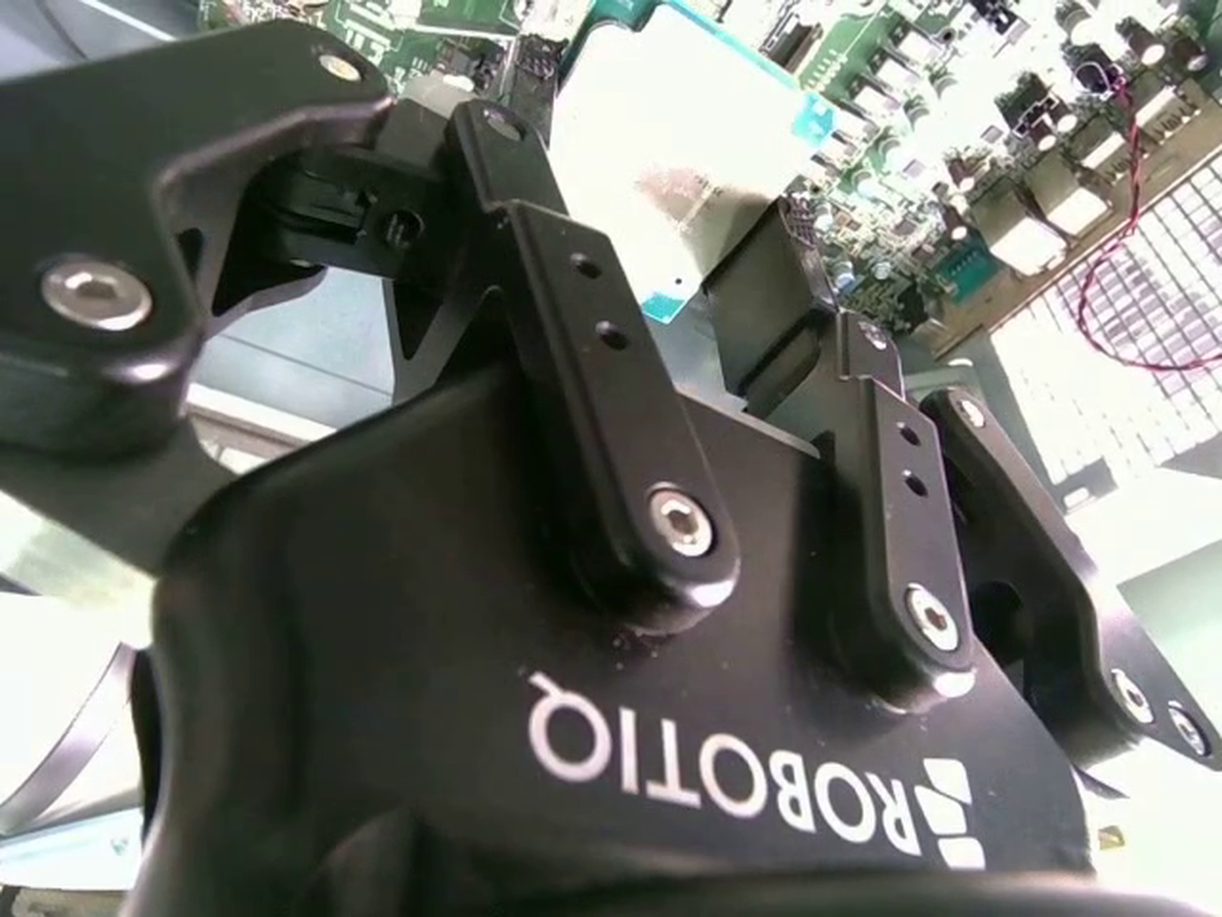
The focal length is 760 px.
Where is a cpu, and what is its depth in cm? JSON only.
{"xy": [659, 155], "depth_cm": 14.6}
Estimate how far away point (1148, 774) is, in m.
0.095
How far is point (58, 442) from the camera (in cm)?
6.7
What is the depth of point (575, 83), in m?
0.141
